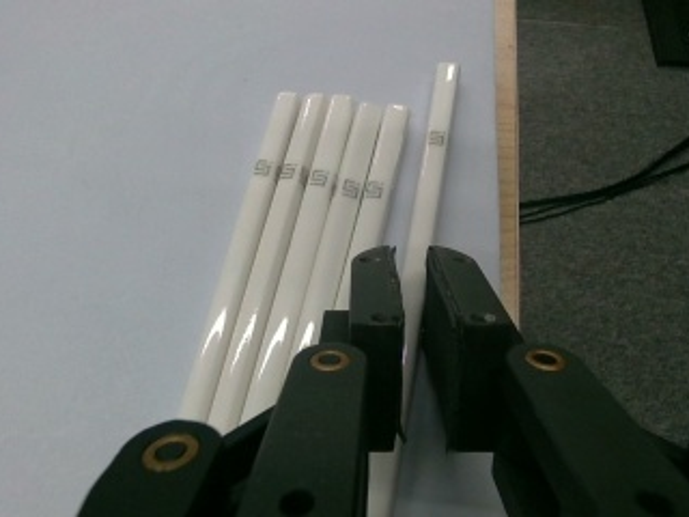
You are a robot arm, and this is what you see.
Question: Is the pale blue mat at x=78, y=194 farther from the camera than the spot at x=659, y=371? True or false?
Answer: False.

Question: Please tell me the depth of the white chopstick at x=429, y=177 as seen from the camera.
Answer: The camera is 13.4 centimeters from the white chopstick at x=429, y=177.

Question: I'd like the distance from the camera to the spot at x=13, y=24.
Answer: 18.0 centimeters, roughly.

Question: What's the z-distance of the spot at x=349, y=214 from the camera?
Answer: Somewhere near 12.3 centimeters.

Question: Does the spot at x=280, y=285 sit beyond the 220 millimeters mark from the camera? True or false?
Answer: False.

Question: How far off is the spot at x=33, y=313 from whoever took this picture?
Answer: 12.4 centimeters.

